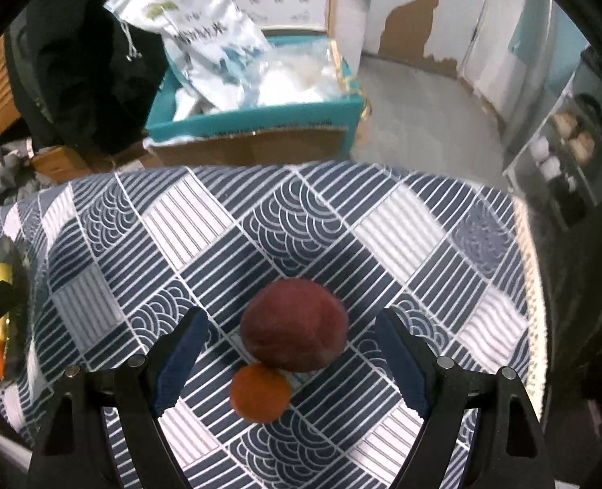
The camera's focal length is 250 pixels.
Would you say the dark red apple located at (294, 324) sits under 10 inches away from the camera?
yes
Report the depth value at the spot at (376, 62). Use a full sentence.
The distance between the lens and the spot at (376, 62) is 42.7 inches.
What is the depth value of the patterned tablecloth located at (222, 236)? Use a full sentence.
Relative to the camera, the patterned tablecloth located at (222, 236) sits at a depth of 8.7 inches.
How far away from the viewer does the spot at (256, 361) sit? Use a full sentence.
Measured from the camera, the spot at (256, 361) is 7.4 inches away.
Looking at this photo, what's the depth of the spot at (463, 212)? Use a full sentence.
Relative to the camera, the spot at (463, 212) sits at a depth of 8.9 inches.
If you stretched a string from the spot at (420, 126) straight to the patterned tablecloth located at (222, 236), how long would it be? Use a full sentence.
The vector from the spot at (420, 126) to the patterned tablecloth located at (222, 236) has a length of 38.2 inches.
